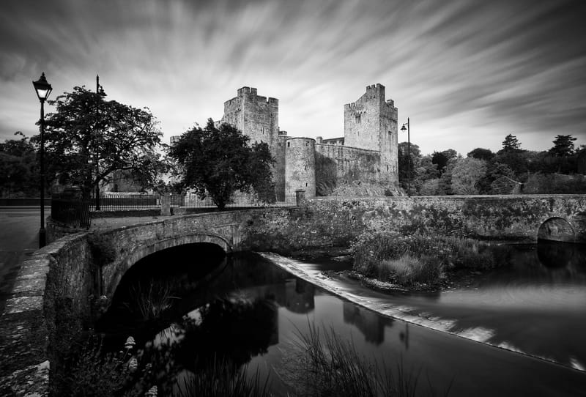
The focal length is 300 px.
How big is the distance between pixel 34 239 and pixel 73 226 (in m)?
1.80

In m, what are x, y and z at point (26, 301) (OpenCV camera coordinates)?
(-3.29, 1.27, 3.67)

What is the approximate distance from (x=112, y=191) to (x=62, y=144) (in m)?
23.3

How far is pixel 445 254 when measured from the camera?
15.2m

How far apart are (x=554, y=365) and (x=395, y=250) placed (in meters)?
8.26

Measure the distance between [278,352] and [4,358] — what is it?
20.3 feet

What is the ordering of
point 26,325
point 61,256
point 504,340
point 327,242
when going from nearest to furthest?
point 26,325 → point 61,256 → point 504,340 → point 327,242

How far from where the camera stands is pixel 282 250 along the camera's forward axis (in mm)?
19812

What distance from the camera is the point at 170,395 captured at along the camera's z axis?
5.94 metres

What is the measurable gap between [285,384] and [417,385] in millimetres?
2818

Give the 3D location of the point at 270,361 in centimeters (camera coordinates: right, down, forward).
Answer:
(-55, 402, 734)

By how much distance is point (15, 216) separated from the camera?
55.5 ft

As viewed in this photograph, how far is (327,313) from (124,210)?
13492 millimetres

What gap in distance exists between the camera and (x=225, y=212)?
57.3 feet

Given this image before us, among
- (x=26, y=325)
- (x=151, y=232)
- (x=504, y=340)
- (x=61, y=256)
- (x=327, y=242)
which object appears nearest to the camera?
(x=26, y=325)

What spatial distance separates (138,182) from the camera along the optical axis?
1406cm

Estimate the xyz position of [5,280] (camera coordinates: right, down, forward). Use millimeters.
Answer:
(-5451, 1549, 5637)

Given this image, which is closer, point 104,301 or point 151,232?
point 104,301

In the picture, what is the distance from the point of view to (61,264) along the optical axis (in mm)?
5730

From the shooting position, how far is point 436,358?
290 inches

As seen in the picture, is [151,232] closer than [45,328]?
No

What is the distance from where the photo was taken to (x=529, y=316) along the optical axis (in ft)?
33.2
